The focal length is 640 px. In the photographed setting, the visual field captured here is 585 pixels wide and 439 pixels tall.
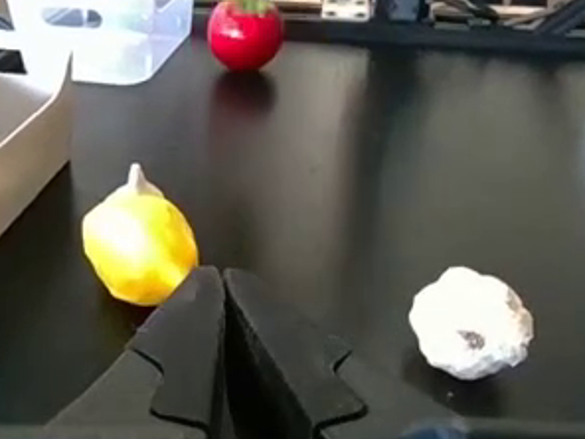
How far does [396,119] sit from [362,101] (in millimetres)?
40

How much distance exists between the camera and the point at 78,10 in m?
0.515

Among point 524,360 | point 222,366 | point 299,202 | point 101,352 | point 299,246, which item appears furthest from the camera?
point 299,202

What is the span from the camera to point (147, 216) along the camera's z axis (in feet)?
0.973

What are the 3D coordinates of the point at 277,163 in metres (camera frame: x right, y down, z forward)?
(-0.012, -0.039, 0.445)

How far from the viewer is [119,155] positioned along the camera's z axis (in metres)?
0.439

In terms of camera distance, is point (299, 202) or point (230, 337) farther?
point (299, 202)

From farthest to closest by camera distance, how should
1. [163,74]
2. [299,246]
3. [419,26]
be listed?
[419,26] → [163,74] → [299,246]

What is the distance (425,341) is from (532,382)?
0.049 meters

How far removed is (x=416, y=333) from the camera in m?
0.293

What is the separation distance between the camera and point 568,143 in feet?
1.646

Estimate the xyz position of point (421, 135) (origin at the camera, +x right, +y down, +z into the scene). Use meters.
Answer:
(0.092, -0.062, 0.496)

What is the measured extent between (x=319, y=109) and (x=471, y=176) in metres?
0.136

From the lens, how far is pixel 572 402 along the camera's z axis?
290 mm

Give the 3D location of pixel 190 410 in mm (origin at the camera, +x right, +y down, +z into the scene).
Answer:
(-10, 18, 60)

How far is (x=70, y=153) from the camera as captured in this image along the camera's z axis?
43.7cm

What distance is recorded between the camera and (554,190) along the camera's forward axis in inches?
17.32

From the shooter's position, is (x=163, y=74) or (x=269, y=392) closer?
(x=269, y=392)

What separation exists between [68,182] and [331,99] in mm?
240

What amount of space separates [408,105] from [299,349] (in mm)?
487

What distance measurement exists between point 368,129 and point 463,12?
0.941 ft

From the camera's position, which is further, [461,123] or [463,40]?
[463,40]

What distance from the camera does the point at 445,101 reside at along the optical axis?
1.821 ft
